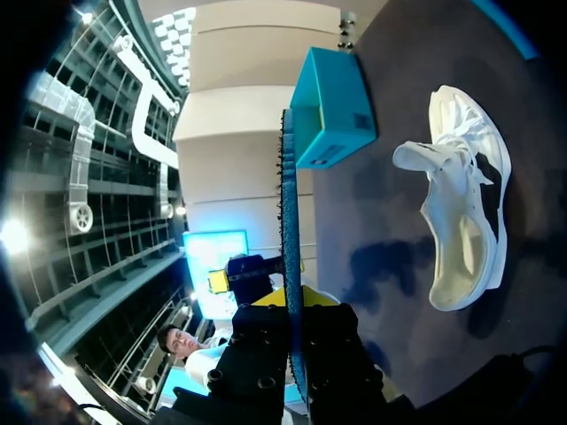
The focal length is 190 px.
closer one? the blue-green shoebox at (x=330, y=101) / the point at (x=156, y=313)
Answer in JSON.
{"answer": "blue-green shoebox at (x=330, y=101)"}
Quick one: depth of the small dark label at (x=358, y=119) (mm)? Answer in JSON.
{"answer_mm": 381}
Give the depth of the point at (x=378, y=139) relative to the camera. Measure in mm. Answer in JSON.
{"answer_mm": 393}
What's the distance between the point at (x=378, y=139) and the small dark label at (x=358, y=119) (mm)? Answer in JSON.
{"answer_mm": 70}
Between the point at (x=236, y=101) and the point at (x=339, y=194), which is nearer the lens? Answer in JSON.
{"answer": "point at (x=339, y=194)"}
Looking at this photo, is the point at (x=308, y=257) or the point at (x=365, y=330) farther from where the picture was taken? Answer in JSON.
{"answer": "point at (x=308, y=257)"}
